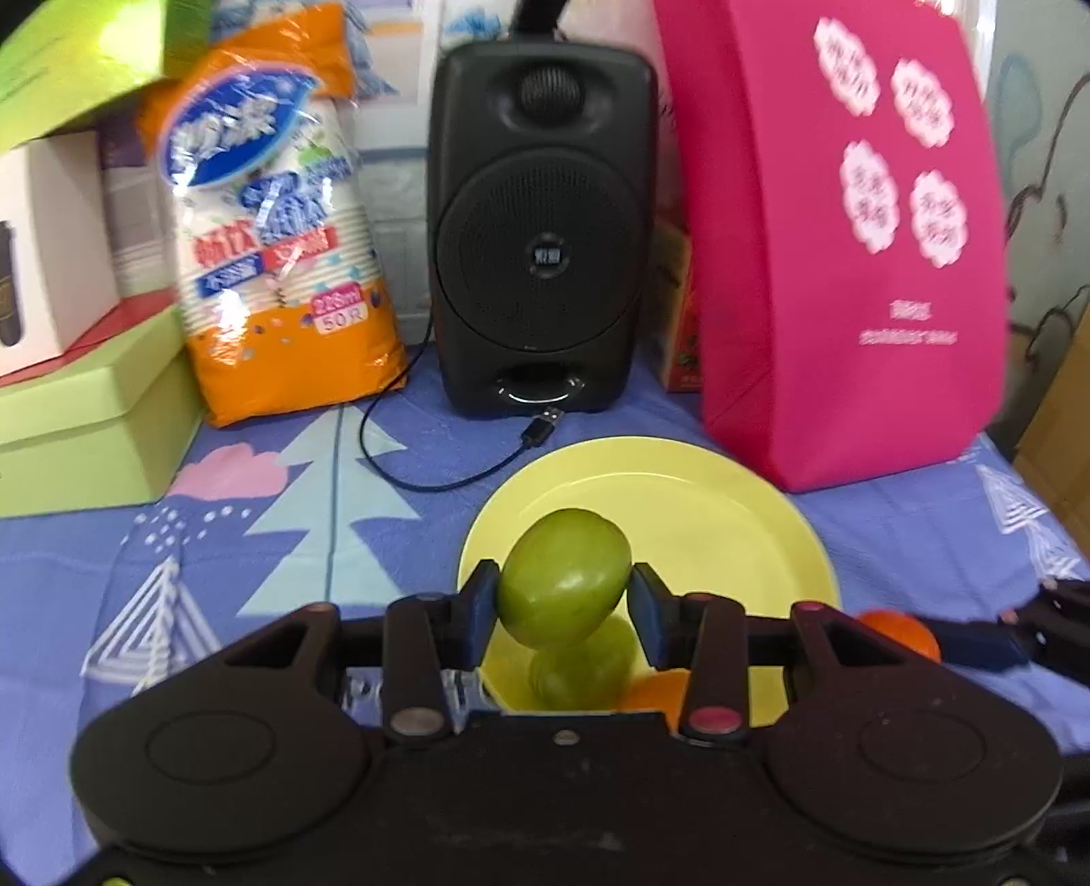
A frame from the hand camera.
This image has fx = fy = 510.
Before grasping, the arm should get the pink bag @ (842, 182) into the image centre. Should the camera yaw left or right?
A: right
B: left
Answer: A: right
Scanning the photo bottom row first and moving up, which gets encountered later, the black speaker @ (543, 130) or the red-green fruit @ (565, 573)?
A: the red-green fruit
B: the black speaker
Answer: B: the black speaker
